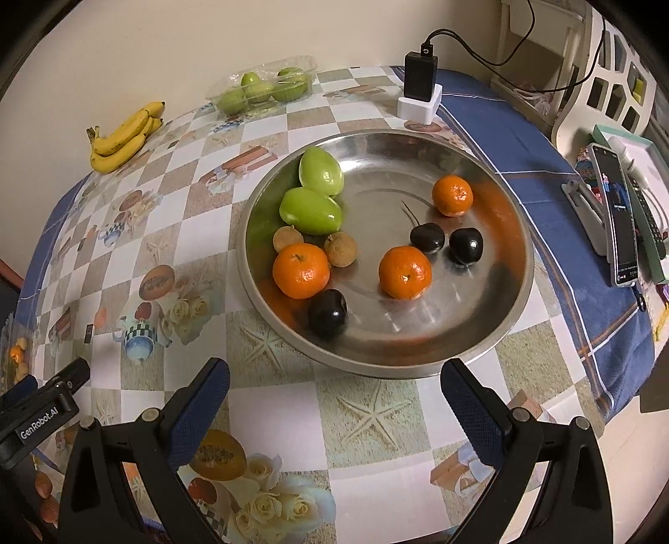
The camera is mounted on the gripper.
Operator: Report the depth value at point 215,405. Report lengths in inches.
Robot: About 3.5 in from the camera.
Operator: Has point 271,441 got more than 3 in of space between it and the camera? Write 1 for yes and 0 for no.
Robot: 1
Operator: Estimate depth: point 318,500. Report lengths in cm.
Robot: Looks like 12.3 cm.
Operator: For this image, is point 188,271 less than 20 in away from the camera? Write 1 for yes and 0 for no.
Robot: 1
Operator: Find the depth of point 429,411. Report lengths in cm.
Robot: About 14.6 cm from the camera.
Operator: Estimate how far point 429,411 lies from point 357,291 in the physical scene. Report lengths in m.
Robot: I get 0.102 m.
